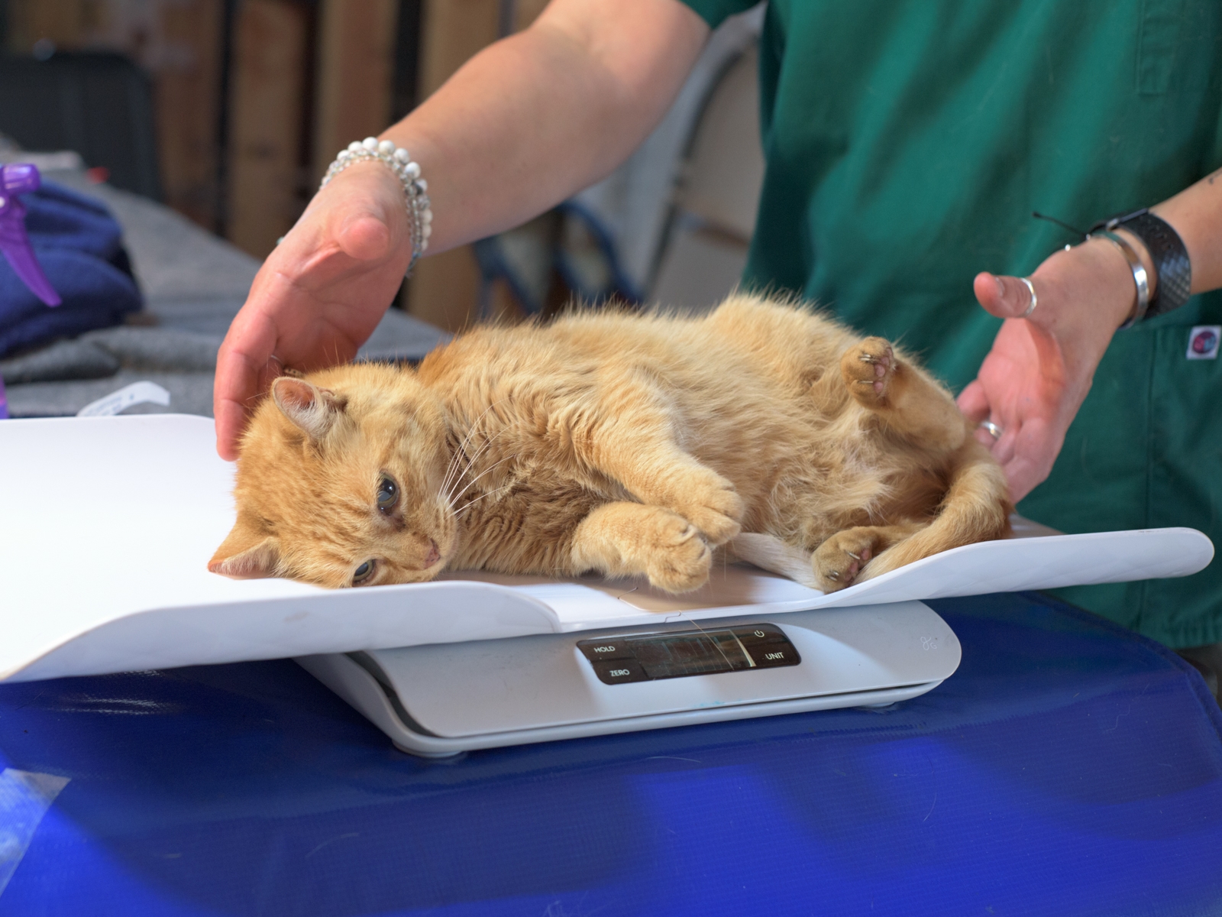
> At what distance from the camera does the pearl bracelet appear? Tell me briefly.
Approximately 0.710 metres.
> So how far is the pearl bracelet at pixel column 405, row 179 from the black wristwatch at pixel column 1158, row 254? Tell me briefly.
~0.399 metres
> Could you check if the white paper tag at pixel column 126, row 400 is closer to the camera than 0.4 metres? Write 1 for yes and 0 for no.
0
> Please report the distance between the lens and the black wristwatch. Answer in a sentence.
Its depth is about 0.702 metres.
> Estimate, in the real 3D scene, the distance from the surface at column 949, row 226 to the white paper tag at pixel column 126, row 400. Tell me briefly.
Around 0.502 metres.
